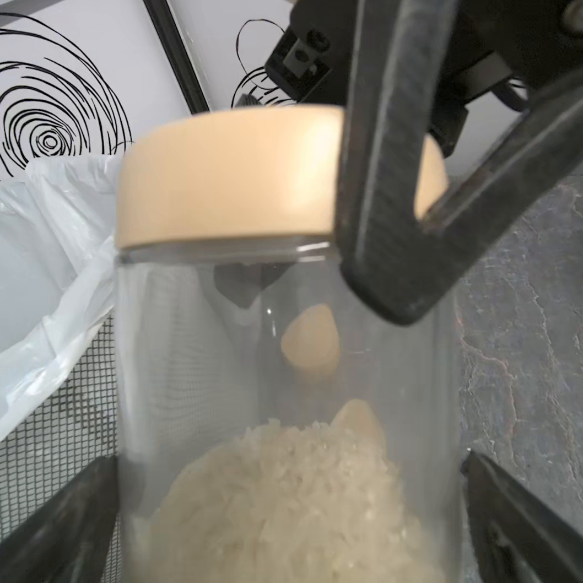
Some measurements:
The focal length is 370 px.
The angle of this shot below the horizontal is 46 deg.
